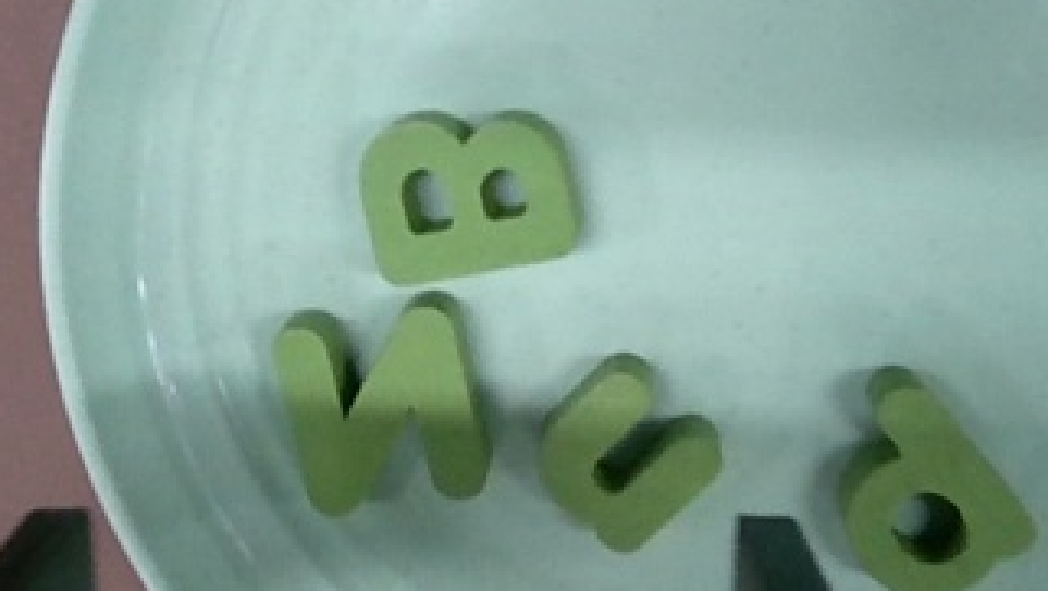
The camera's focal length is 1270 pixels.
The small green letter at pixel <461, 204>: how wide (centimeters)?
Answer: 3.1 centimeters
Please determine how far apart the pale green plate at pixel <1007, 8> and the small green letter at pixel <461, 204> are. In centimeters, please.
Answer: 8.4 centimeters
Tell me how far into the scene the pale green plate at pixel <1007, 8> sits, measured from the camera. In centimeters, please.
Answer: 18.2 centimeters
